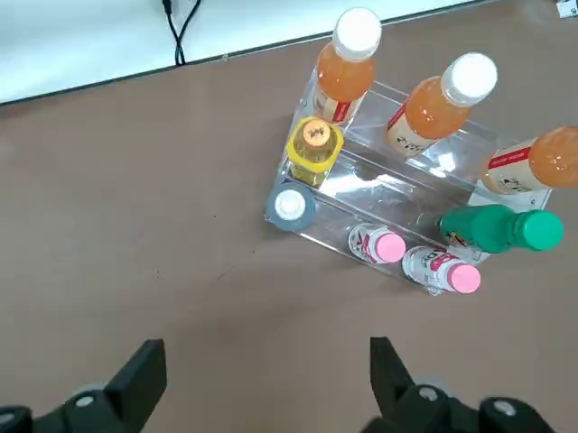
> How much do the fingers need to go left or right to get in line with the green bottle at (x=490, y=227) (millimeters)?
260 mm to the right
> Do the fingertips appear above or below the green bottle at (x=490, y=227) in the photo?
below
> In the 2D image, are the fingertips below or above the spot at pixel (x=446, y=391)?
above
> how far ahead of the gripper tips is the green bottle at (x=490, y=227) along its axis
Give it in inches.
11.2 in
